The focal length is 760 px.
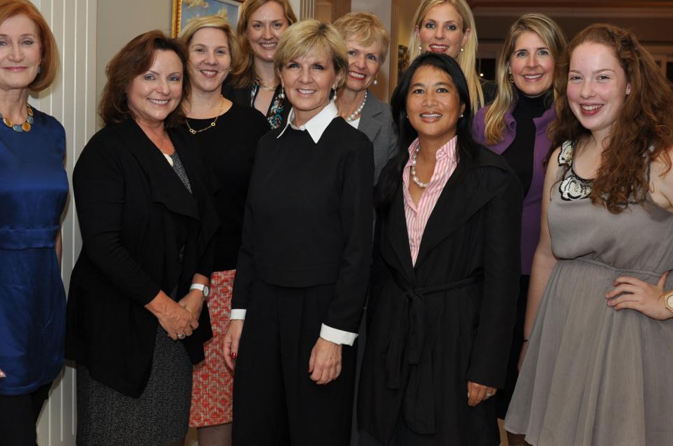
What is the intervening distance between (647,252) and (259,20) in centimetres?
195

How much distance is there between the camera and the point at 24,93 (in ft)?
7.73

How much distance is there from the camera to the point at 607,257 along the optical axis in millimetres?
2253

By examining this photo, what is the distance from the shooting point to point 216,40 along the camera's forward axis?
3.01 m

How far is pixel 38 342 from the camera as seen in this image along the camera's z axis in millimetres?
2377

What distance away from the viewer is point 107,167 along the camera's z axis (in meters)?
2.49

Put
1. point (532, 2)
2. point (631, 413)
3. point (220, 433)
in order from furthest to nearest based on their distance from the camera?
point (532, 2) → point (220, 433) → point (631, 413)

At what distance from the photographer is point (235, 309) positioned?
2.69 metres

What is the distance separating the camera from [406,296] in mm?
2352

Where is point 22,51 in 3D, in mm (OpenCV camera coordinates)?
(-939, -512, 2272)

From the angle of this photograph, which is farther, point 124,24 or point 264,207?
point 124,24

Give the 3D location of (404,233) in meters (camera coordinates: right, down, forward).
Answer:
(0.21, 0.03, 2.40)

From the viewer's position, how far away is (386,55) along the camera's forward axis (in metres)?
3.16

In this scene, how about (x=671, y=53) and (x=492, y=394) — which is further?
(x=671, y=53)

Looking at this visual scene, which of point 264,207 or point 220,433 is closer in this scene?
point 264,207

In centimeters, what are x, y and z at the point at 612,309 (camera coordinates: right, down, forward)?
(79, 25, 221)

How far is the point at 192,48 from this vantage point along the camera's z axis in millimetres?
2994

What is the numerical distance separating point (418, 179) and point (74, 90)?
4.61ft

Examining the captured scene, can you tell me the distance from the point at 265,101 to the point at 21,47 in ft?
4.04

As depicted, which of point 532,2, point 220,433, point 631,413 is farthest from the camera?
point 532,2

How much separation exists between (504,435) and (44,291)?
3187 mm

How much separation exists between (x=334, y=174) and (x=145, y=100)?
2.35 ft

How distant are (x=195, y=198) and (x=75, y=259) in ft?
2.14
